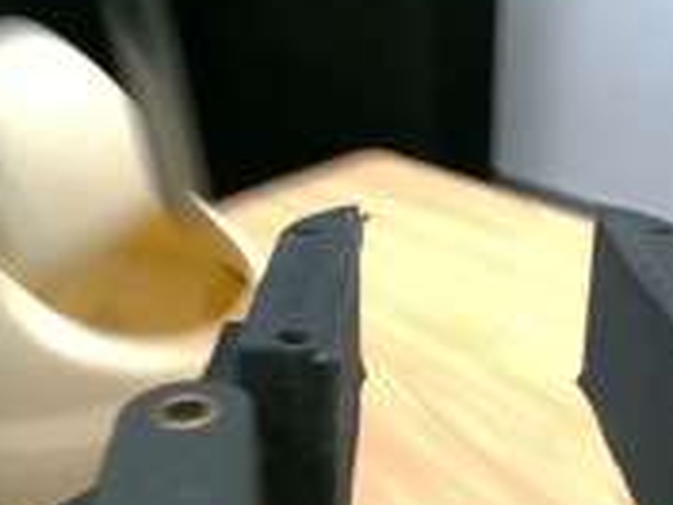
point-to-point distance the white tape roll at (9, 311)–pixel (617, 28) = 162 cm
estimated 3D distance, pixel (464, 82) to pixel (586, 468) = 135 cm
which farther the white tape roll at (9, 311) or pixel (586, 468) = pixel (586, 468)
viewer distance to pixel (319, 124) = 175 cm
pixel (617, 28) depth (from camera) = 163 cm
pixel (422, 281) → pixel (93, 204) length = 35 cm
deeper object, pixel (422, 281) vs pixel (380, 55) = pixel (380, 55)
